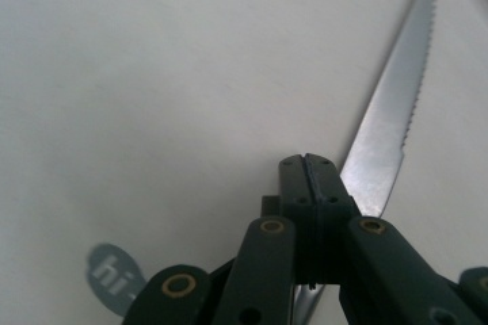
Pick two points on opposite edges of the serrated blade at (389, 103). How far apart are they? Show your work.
Real size ≈ 1.7 cm
Edge pixels: (372, 97), (411, 112)
Size in the image = √((411 - 372)² + (112 - 97)²) = 42 px
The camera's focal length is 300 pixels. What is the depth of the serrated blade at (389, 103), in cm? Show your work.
Distance = focal length · real size / size in the image = 300 · 1.7 / 42 = 12.1 cm
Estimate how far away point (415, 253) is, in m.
0.061
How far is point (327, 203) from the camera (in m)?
0.075
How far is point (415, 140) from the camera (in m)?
0.115
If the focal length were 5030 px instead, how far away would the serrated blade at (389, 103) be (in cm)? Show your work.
Distance = focal length · real size / size in the image = 5030 · 1.7 / 42 = 203.6 cm
